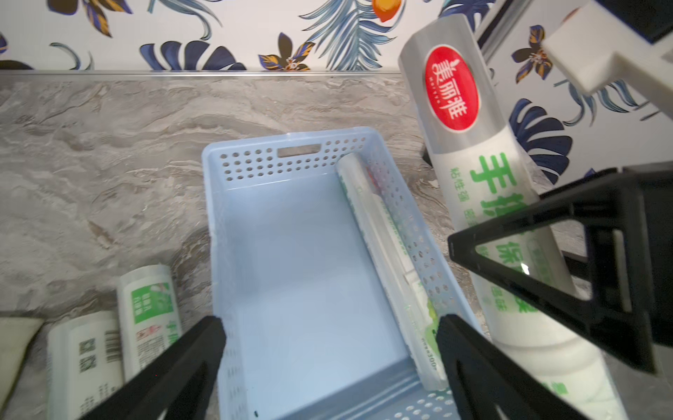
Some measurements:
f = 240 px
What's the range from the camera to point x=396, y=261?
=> 11.9 in.
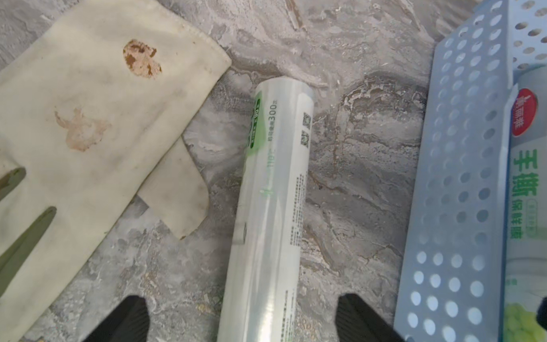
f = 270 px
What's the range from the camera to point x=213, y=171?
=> 8.3 in.
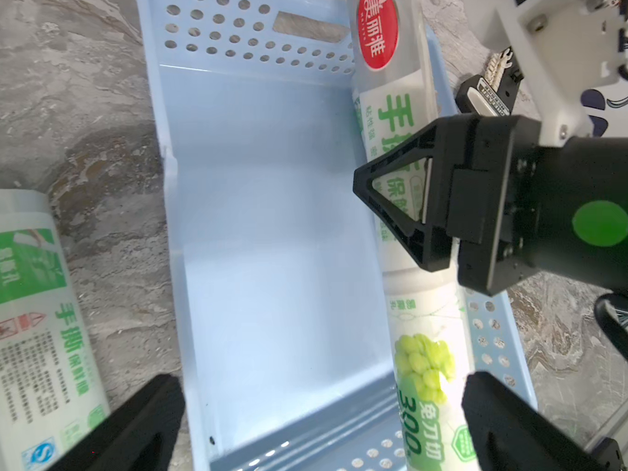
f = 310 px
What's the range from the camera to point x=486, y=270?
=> 4.7 in.
